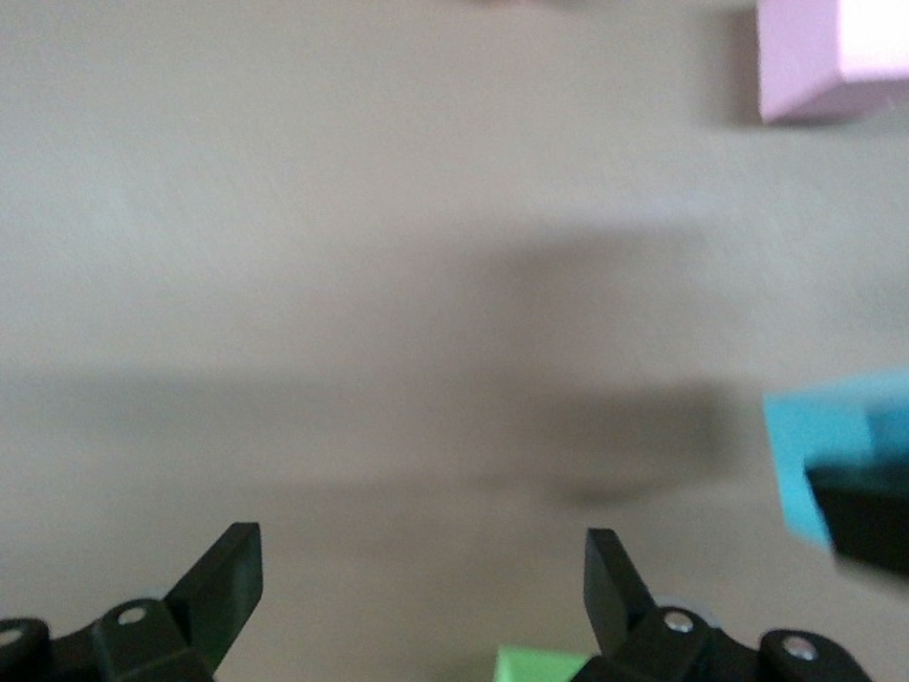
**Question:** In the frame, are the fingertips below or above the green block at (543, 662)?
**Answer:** above

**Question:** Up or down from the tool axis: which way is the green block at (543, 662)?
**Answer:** down

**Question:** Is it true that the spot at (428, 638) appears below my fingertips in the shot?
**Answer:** yes

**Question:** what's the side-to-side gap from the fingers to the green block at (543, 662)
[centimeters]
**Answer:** 5.7 right

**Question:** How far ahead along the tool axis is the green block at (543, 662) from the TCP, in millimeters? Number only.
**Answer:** 129

